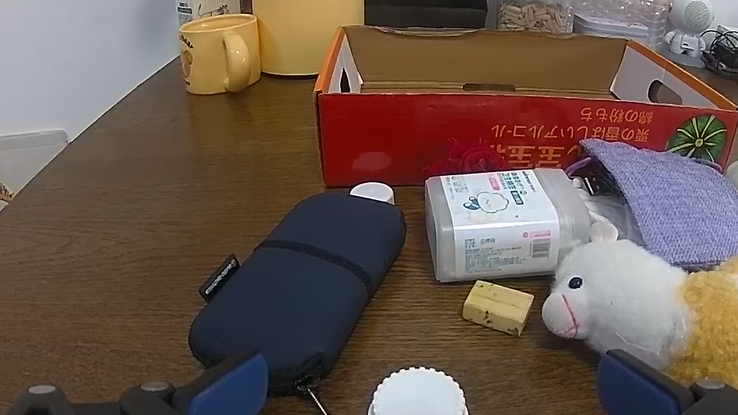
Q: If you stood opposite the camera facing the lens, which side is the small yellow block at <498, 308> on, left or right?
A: left
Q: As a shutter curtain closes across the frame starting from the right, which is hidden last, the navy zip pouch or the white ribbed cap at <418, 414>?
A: the navy zip pouch
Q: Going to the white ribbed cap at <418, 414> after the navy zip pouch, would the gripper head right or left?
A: right
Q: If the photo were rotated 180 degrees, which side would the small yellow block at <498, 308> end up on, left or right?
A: left
